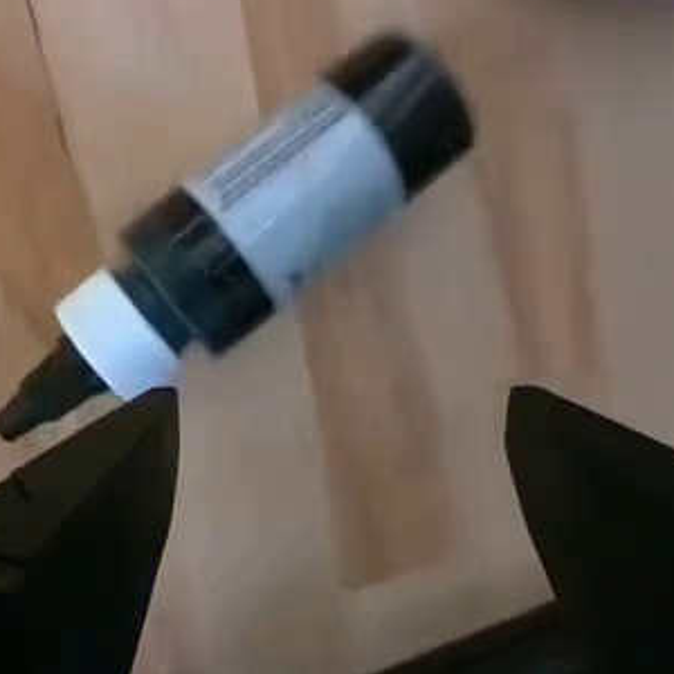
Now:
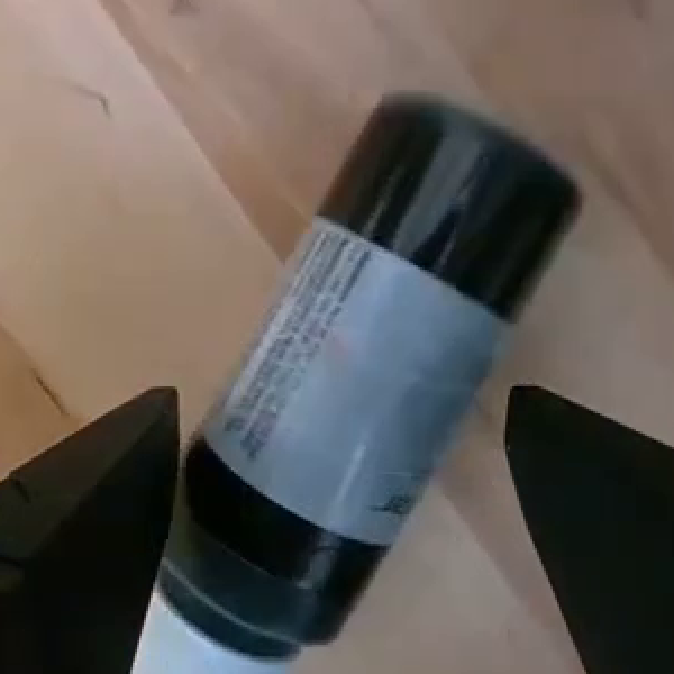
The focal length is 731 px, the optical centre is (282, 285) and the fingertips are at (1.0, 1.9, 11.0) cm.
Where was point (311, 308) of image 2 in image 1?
[297, 130]
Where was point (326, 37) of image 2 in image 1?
out of view
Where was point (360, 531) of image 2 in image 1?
[272, 286]
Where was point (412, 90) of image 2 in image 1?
[403, 33]
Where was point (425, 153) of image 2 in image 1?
[403, 70]
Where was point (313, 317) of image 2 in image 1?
[296, 136]
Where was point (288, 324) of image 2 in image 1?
[278, 134]
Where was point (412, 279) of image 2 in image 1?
[365, 141]
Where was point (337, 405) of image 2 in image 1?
[291, 199]
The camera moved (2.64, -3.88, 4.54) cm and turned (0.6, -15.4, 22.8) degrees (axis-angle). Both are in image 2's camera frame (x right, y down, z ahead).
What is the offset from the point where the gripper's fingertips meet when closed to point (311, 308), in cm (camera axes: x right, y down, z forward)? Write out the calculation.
Same point in image 1: (297, 130)
Lens distortion: small
Corrected for the turn = (297, 130) rotated by (-0.6, 15.4, -22.8) degrees = (431, 100)
Disparity in y = 100 - 308 = -208 px
Pixels from centre = 100 - 285 = -185 px
Depth = (focal length * move down - pixels from centre * move ahead) / disparity = (731 * (-3.88) - (-185) * 4.54) / (-208) = (-2836.28 - (-839.9)) / (-208) = -1996.38 / (-208) = 9.6 cm
Right of the camera = (x - centre x) * depth / focal length = (311 - 282) * 9.6 / 731 = 0.4 cm
Down from the camera = (y - centre y) * depth / focal length = (308 - 285) * 9.6 / 731 = 0.3 cm
Offset = (right, down, depth) - fingertips = (0.4, 0.3, 9.6) - (1.0, 1.9, 11.0) = (-0.6, -1.6, -1.4) cm
Would closing now pinch that exact spot? no
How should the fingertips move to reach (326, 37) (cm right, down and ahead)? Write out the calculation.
Same point in image 1: out of view, so can't triangulate
Depth by eye: about 12.9 cm
Right of the camera = (x - centre x) * depth / focal length = (326 - 282) * 12.9 / 731 = 0.8 cm
Down from the camera = (y - centre y) * depth / focal length = (37 - 285) * 12.9 / 731 = -4.4 cm
Offset = (right, down, depth) - fingertips = (0.8, -4.4, 12.9) - (1.0, 1.9, 11.0) = (-0.2, -6.3, 1.9) cm
Would closing now pinch that exact spot? no
